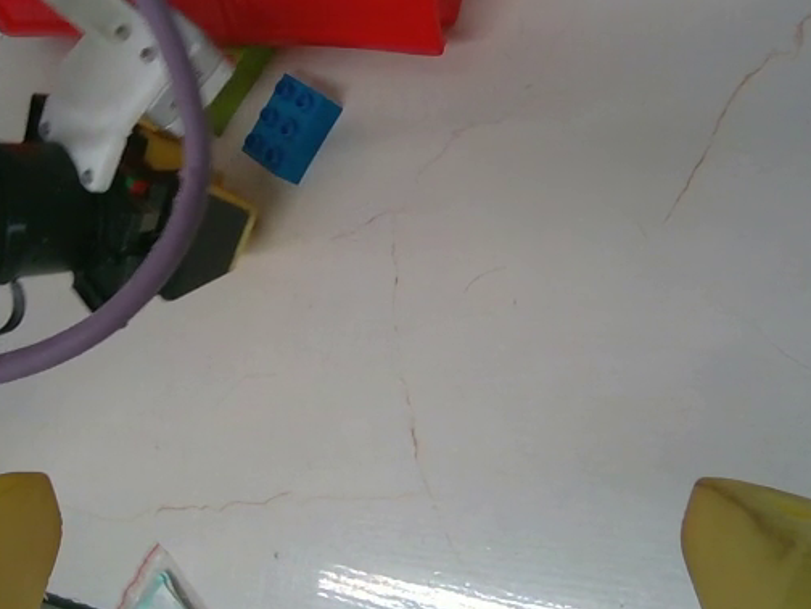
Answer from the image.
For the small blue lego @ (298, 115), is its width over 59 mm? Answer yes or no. No
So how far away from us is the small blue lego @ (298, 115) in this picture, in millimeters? Around 327 mm
